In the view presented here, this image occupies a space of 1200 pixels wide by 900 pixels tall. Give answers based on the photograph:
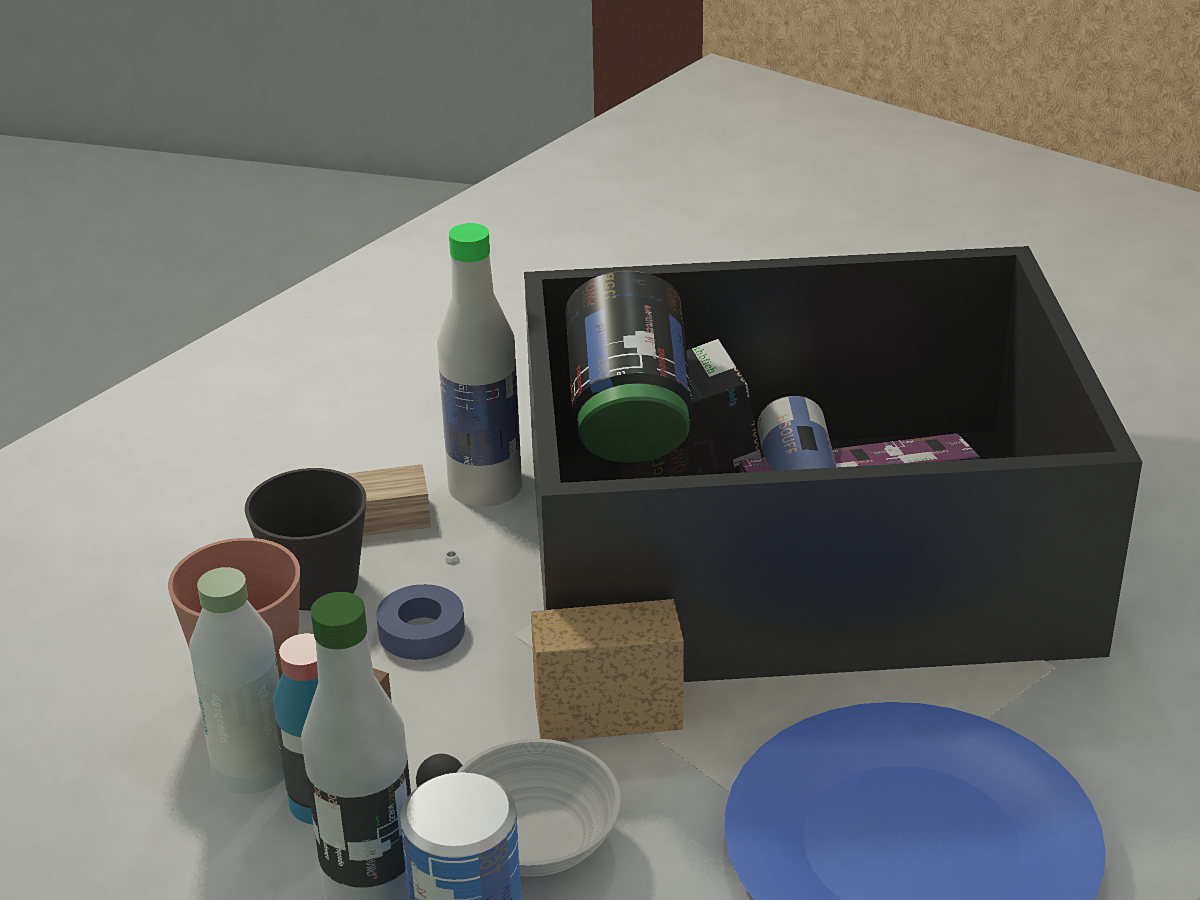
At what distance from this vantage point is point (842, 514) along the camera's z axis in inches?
50.96

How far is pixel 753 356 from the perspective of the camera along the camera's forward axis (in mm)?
1558

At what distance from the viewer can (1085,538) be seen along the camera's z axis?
1321 mm

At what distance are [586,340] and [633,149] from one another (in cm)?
71.4

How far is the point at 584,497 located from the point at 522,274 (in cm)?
62.2

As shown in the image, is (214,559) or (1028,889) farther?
(214,559)

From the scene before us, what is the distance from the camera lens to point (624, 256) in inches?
74.13

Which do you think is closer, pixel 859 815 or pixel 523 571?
pixel 859 815

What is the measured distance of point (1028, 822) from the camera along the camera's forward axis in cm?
124.1

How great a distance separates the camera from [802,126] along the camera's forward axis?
6.944ft

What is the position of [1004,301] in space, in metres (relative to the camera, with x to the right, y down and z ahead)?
(0.323, -0.118, 1.546)

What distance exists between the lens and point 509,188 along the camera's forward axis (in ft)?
6.586

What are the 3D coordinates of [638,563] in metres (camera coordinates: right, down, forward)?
(0.026, 0.076, 1.306)

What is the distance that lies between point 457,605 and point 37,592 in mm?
326

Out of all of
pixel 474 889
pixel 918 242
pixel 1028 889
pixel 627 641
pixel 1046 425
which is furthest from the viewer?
pixel 918 242

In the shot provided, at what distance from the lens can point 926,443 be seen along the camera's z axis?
1.511 metres

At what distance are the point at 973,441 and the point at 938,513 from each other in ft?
1.051
